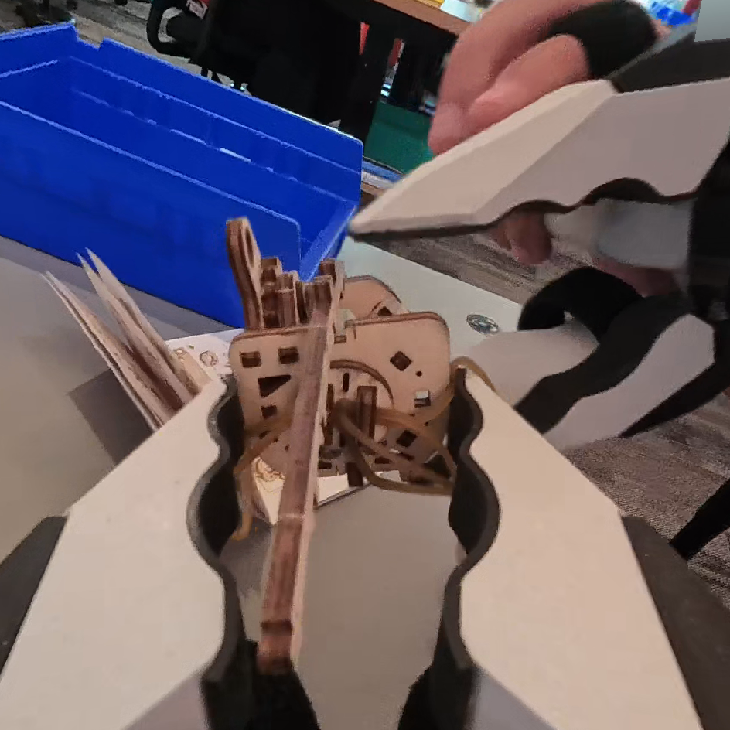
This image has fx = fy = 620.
Between the point at column 522, row 228 and the point at column 12, row 629, what's the distance? Give it in centimeters. Return JSON.
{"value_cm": 18.9}
which of the point at column 653, row 382 and the point at column 175, row 15 does the camera see from farther away
Return JSON.
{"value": "point at column 175, row 15"}
how much behind the point at column 241, row 650 is the point at column 479, row 250
Give it in centimeters. Return JSON.
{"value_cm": 247.8}
How far away does the point at column 499, row 356 sit from the point where this was shot? Give it in centimeters. Return JSON.
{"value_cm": 21.1}
What's the depth of the point at column 522, row 228 in this frame? Give it in centimeters. Return JSON.
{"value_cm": 21.5}
How far back from the lens is the point at column 12, row 629? Give it in centimeters. Return JSON.
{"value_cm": 7.0}
